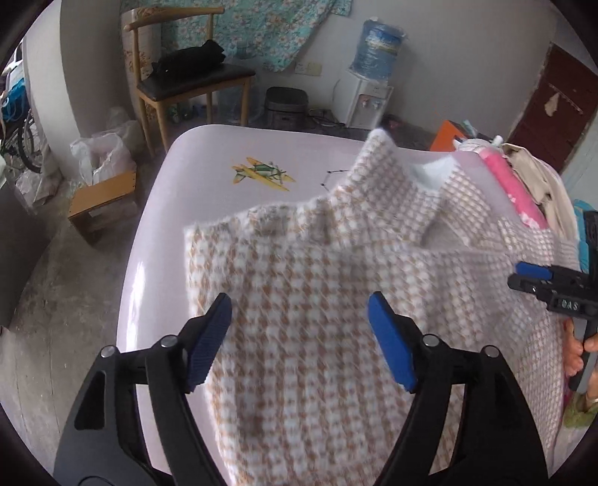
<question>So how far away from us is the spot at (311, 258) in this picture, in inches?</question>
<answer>approx. 6.4 inches</answer>
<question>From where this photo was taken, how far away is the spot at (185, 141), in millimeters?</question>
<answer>approx. 264 millimeters</answer>
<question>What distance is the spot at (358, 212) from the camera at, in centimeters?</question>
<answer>approx. 20.8 centimeters</answer>
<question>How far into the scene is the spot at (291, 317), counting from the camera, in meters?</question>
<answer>approx. 0.140 meters</answer>
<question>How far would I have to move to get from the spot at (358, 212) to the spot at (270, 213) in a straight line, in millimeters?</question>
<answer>approx. 81 millimeters</answer>
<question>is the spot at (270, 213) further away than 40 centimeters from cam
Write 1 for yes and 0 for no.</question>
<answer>0</answer>
